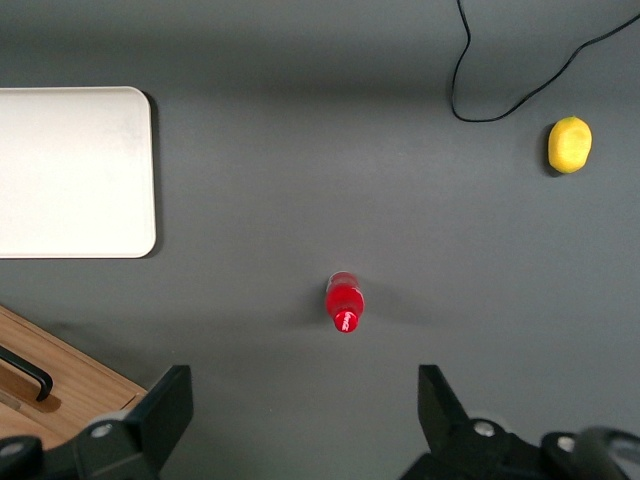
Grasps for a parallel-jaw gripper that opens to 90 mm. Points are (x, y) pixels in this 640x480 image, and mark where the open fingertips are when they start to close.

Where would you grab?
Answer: [[552, 119], [566, 176]]

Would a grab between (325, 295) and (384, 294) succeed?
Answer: No

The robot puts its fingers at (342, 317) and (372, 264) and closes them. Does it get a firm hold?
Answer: No

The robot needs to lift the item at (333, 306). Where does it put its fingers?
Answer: [[316, 312], [375, 313]]

